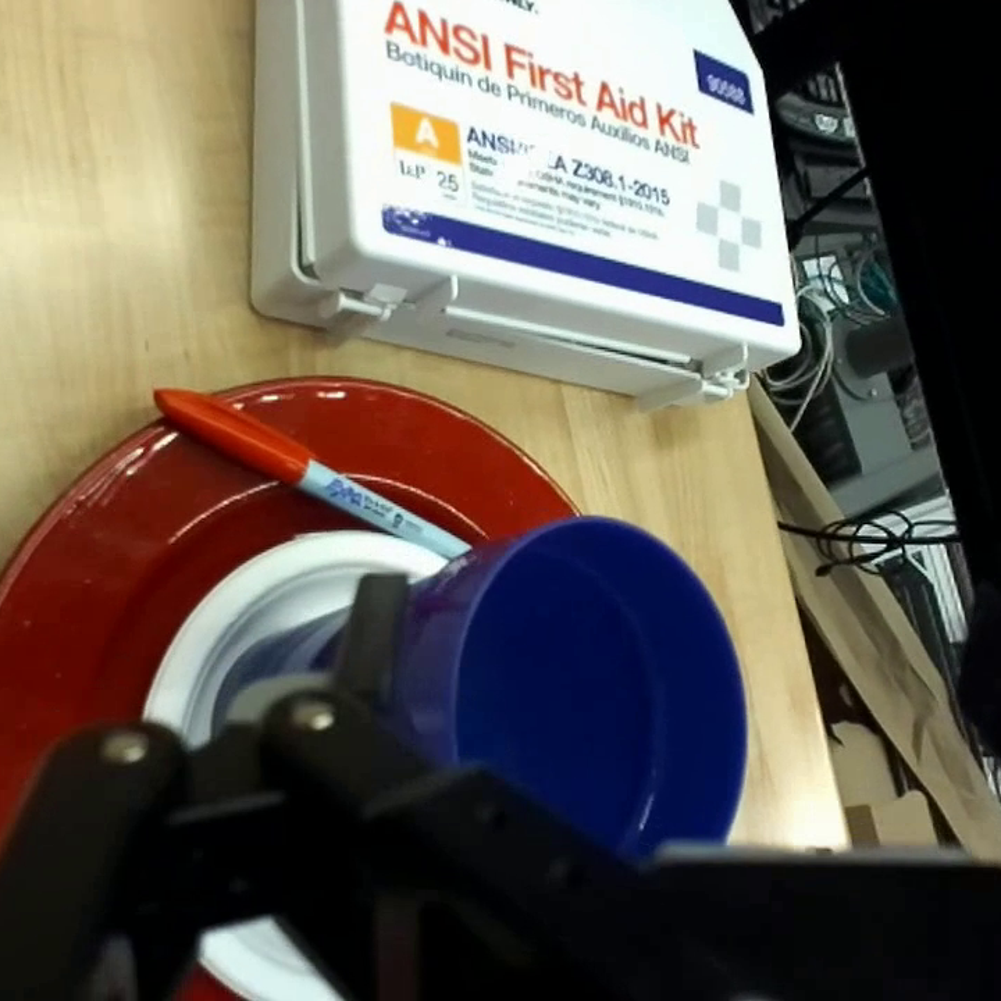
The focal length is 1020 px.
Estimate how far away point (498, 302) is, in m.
0.352
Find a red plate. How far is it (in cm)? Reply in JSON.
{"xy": [167, 516], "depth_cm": 30.9}
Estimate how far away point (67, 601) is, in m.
0.287
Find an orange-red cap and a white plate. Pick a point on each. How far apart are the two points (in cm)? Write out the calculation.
Orange-red cap: at (210, 419), depth ≈ 30.6 cm
White plate: at (291, 586), depth ≈ 33.1 cm
Offset across the image ≈ 5.6 cm
Depth offset = 33.1 − 30.6 = 2.5 cm
Straight-line distance = √(offset across the image² + depth offset²) = √(5.6² + 2.5²) = 6.1 cm
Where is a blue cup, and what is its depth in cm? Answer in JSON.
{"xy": [569, 690], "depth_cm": 26.6}
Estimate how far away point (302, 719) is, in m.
0.112
